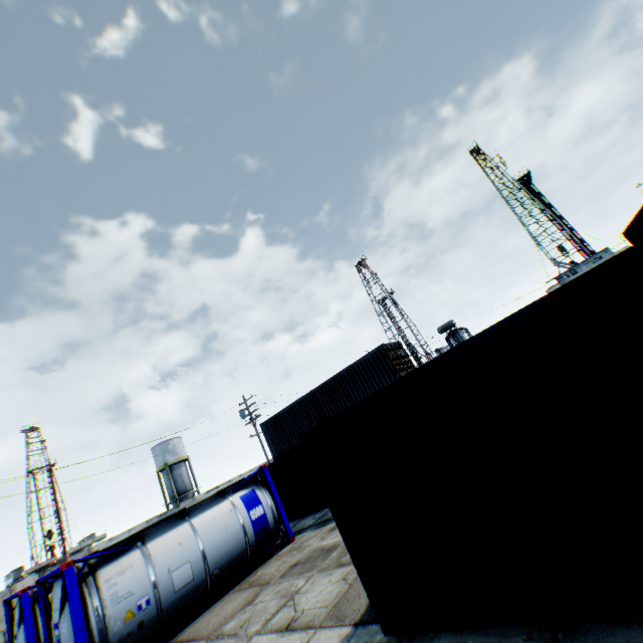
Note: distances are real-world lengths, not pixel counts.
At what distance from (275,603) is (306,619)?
193 cm

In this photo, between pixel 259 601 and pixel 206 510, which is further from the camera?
pixel 206 510

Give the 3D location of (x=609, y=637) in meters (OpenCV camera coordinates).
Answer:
(2.70, 2.97, 3.02)

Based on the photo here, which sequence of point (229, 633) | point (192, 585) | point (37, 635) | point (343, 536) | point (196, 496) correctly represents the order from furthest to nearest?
point (196, 496) → point (37, 635) → point (192, 585) → point (229, 633) → point (343, 536)

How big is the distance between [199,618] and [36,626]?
5.98m

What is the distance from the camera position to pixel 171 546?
9812 mm

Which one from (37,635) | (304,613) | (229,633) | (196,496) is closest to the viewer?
(304,613)

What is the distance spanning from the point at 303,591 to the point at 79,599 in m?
5.55

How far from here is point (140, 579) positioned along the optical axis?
8.86 meters

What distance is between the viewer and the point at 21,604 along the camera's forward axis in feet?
35.1

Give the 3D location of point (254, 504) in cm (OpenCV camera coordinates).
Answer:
(-255, 700, 1228)

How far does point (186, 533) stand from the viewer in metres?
10.3

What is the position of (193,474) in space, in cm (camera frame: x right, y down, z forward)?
(-1799, 2152, 4516)

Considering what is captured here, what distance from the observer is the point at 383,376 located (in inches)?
731

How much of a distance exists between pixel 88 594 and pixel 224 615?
344cm

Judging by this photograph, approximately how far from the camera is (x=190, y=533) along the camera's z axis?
10336 millimetres

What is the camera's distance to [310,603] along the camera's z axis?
6.72 meters

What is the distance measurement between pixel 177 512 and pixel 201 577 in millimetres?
2126

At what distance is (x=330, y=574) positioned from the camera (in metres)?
7.67

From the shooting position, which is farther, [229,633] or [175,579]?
[175,579]

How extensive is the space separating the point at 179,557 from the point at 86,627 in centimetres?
241

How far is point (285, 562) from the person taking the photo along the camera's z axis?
10344mm

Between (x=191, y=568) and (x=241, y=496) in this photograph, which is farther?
(x=241, y=496)
